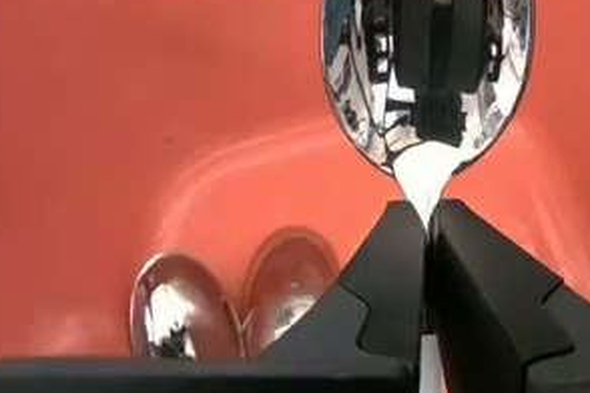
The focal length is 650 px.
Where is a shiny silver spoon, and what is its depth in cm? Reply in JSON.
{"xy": [428, 9], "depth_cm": 10.7}
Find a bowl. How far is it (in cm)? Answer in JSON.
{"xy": [556, 179], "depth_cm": 22.9}
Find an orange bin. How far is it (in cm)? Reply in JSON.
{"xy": [15, 149], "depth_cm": 18.1}
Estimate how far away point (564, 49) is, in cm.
20.3
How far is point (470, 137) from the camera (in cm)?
10.6
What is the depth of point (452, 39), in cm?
10.7
